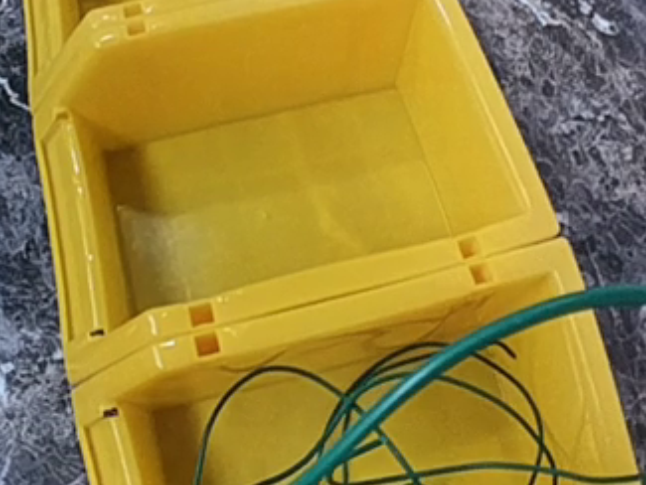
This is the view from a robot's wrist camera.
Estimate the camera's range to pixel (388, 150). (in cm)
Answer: Approximately 31.2 centimeters.
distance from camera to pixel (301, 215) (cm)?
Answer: Somewhere near 29.8 centimeters.
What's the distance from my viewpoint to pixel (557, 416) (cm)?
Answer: Approximately 22.9 centimeters.
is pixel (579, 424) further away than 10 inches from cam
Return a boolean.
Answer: false
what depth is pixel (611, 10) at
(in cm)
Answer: 35.8 centimeters or so.
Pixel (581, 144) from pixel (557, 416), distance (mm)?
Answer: It comes to 152 millimeters.
